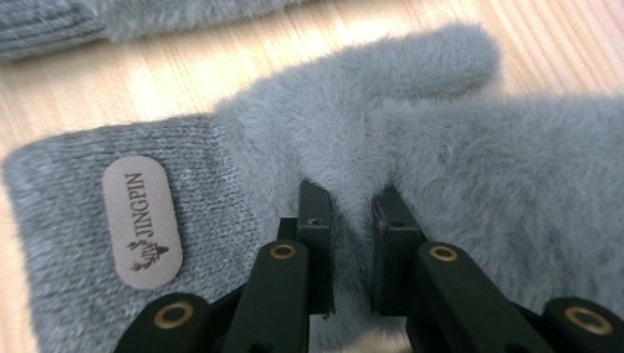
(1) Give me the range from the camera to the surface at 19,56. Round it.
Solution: The depth is 0.12m.
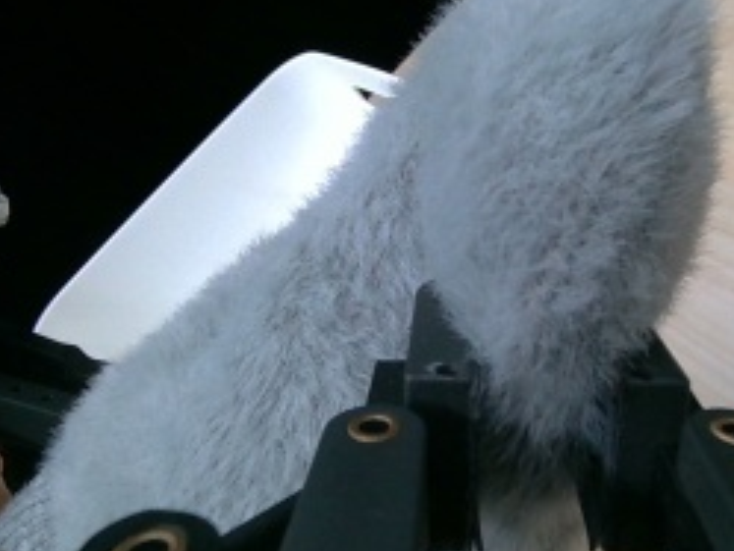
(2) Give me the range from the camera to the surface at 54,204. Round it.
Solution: The depth is 1.07m.
